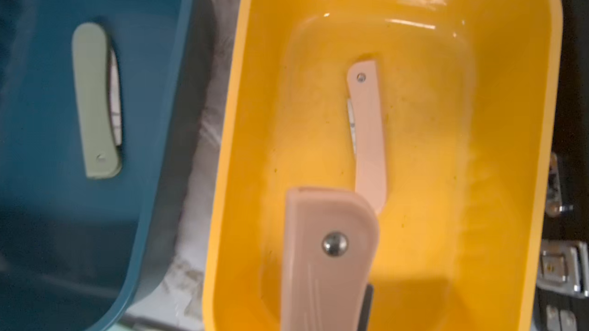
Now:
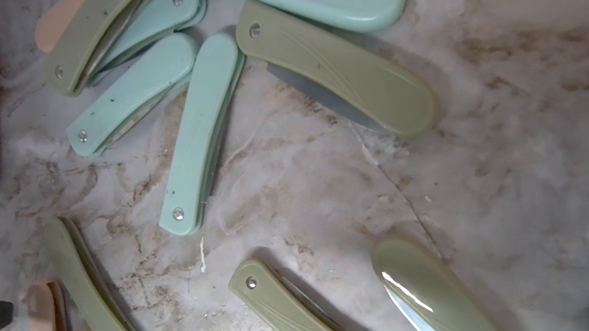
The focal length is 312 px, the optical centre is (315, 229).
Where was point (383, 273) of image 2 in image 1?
out of view
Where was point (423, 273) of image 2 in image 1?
out of view
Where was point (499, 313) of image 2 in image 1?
out of view
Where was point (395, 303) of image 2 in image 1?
out of view
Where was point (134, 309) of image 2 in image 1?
out of view
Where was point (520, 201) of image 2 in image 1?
out of view
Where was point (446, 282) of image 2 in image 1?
out of view
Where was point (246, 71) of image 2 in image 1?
out of view
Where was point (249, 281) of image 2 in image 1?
out of view
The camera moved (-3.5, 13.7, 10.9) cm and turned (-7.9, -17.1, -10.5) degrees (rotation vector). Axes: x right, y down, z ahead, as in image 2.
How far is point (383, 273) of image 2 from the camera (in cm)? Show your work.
Match in image 1: out of view, so can't triangulate
Depth by eye ≈ 13.2 cm
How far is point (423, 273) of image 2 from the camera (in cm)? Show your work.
Match in image 1: out of view, so can't triangulate
Depth by eye ≈ 12.6 cm
